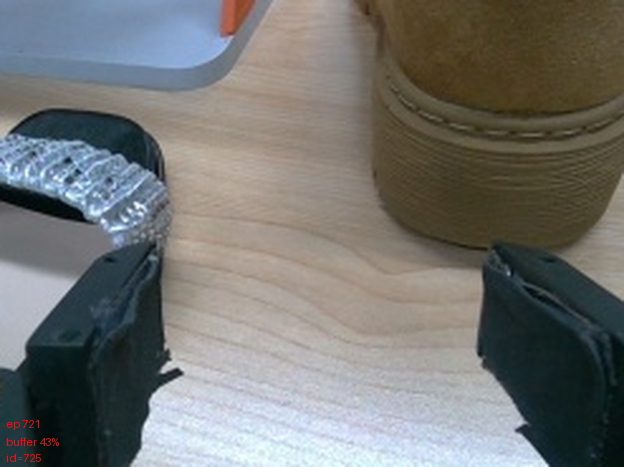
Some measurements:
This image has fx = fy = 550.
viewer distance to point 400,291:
185 mm
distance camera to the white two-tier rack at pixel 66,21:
302 mm
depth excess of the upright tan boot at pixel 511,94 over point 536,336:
74 mm
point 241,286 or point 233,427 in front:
Point 233,427
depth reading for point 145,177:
167 mm
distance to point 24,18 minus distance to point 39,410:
242 mm
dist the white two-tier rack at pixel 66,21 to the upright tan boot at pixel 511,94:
254 mm
